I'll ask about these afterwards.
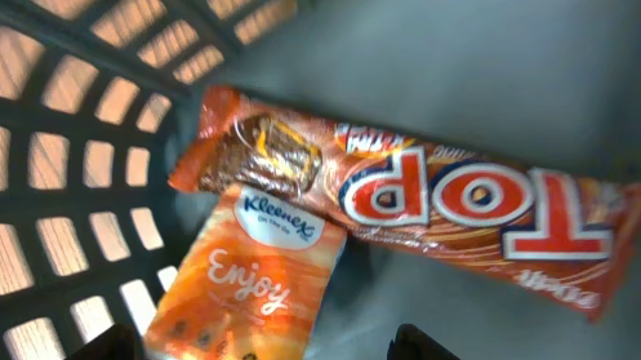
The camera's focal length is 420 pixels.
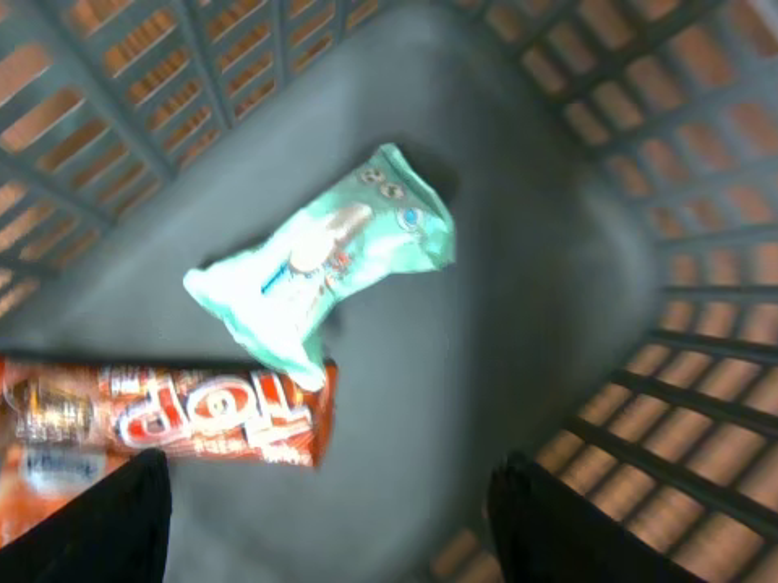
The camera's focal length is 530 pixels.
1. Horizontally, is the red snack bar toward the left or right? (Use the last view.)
Left.
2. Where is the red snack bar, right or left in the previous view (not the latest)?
Right.
